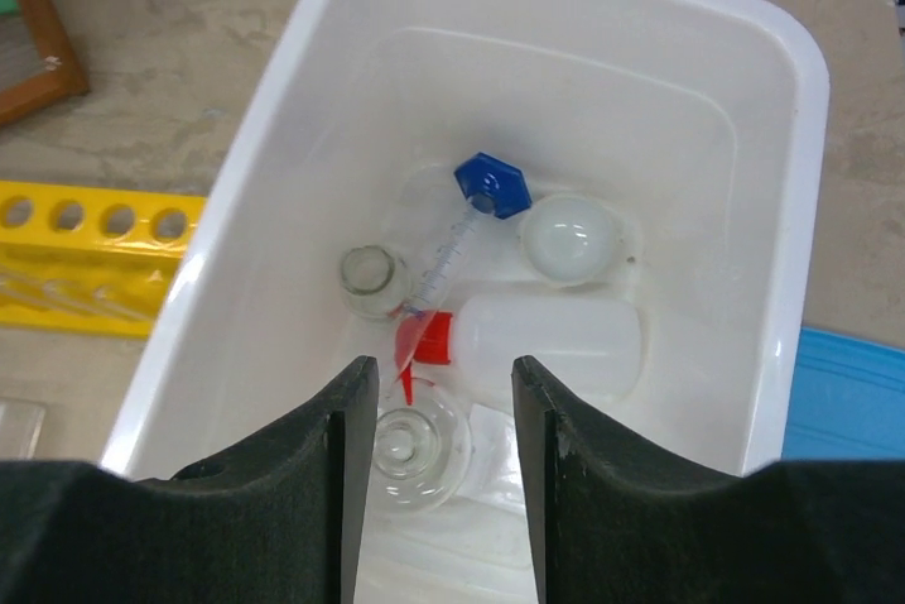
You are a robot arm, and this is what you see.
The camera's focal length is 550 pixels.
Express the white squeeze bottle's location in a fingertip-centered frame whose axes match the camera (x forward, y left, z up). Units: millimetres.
(187, -79, 1)
